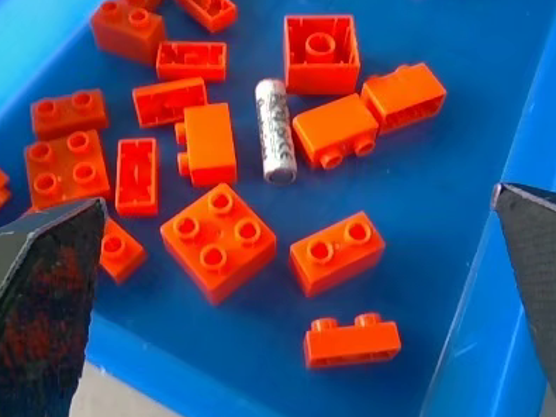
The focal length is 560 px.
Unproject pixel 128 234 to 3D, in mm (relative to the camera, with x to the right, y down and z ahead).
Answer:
(-56, 10, 208)

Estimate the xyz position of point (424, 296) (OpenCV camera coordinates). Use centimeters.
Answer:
(5.1, 3.1, 20.0)

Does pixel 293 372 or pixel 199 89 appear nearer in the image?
pixel 293 372

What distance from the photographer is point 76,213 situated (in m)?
0.086

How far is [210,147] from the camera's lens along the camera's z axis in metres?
0.212

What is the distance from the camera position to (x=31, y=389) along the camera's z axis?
0.068 m

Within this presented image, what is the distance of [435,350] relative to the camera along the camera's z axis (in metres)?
0.191

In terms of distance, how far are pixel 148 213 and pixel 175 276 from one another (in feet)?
0.088

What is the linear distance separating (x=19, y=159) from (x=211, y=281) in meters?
0.104

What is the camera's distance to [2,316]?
0.061 metres

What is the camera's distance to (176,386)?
12.8 cm

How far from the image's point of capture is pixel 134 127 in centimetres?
23.2

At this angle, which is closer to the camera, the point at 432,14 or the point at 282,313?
the point at 282,313

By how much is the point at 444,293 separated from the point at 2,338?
0.546 feet

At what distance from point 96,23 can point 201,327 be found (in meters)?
0.143

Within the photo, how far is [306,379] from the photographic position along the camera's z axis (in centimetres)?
18.5

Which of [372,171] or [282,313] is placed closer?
[282,313]
